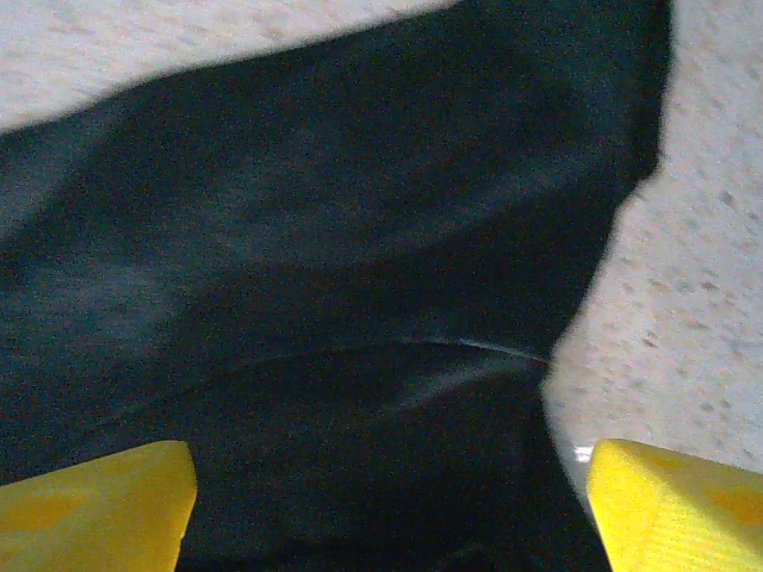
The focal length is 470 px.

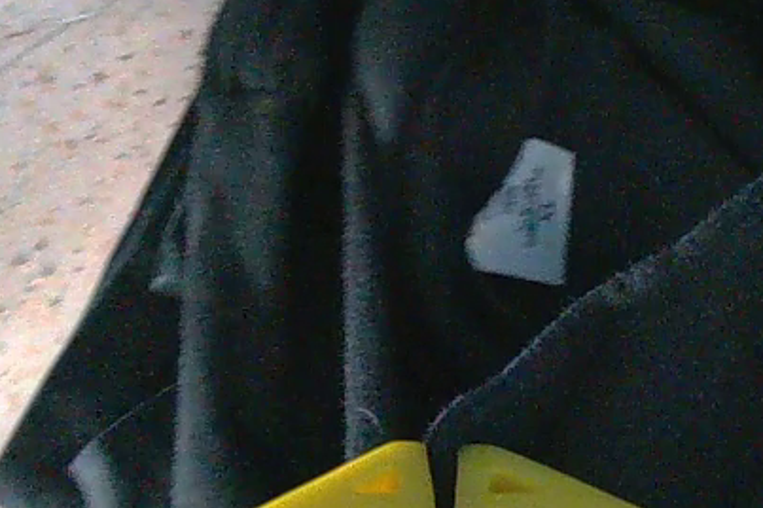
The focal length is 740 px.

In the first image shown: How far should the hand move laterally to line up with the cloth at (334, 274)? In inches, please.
Left: 0.7 inches.
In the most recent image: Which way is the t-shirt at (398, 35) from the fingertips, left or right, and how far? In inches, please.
Left: 0.5 inches.
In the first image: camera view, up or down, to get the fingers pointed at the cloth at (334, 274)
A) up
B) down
A)
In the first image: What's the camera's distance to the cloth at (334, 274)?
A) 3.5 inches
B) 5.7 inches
B)
